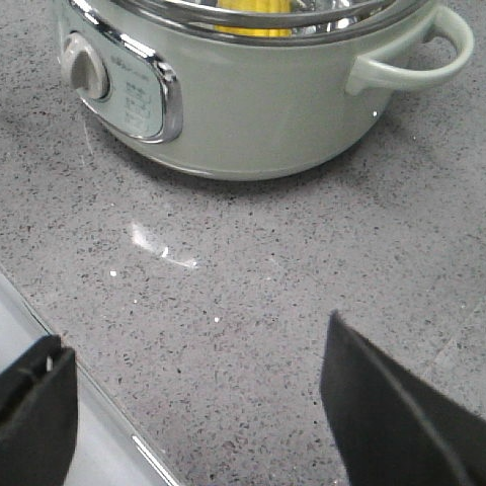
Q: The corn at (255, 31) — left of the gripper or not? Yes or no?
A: No.
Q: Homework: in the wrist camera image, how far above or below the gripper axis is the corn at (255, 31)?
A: Up by 0.076 metres.
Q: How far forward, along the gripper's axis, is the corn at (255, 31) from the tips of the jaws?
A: 0.165 metres.
